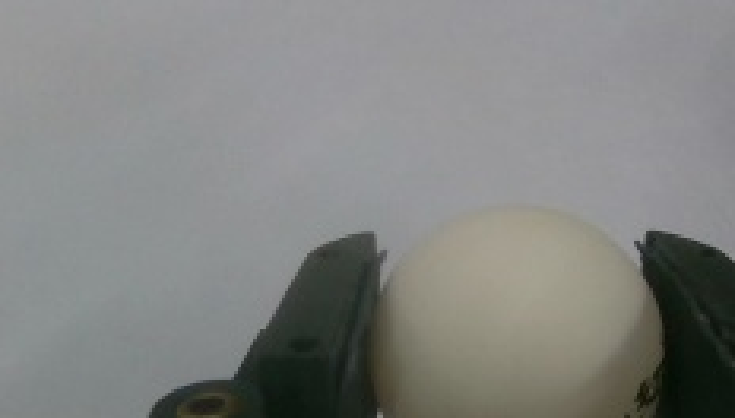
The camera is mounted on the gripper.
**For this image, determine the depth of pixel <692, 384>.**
2.7 inches

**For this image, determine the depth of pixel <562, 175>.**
8.4 inches

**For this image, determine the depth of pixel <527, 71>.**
9.3 inches

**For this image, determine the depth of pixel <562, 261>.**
2.9 inches

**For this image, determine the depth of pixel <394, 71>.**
9.0 inches

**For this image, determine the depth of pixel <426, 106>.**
8.7 inches

